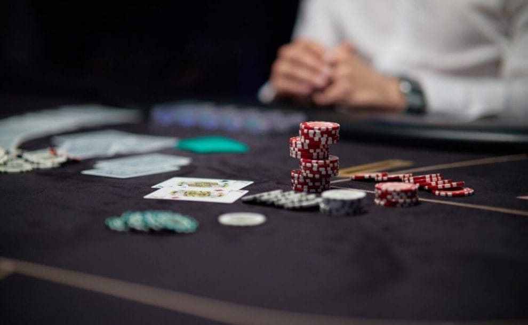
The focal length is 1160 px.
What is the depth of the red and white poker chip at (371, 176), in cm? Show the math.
Endpoints: (350, 177), (387, 174)
Physical size ≈ 3.9 cm
Apparent size = √((387 − 350)² + (177 − 174)²) = 37 px
Depth = focal length × physical size ÷ apparent size = 1160 × 3.9 ÷ 37 = 122.3 cm
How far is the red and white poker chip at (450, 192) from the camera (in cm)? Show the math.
Endpoints: (433, 194), (474, 190)
Physical size ≈ 4.0 cm
Apparent size = √((474 − 433)² + (194 − 190)²) = 41 px
Depth = focal length × physical size ÷ apparent size = 1160 × 4.0 ÷ 41 = 113.2 cm
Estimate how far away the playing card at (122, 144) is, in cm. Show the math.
Endpoints: (57, 149), (175, 137)
Physical size ≈ 15.0 cm
Apparent size = √((175 − 57)² + (149 − 137)²) = 119 px
Depth = focal length × physical size ÷ apparent size = 1160 × 15.0 ÷ 119 = 146.2 cm
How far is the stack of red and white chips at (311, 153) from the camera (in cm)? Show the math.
Endpoints: (314, 121), (314, 193)
Physical size ≈ 7.2 cm
Apparent size = 193 − 121 = 72 px
Depth = focal length × physical size ÷ apparent size = 1160 × 7.2 ÷ 72 = 116.0 cm
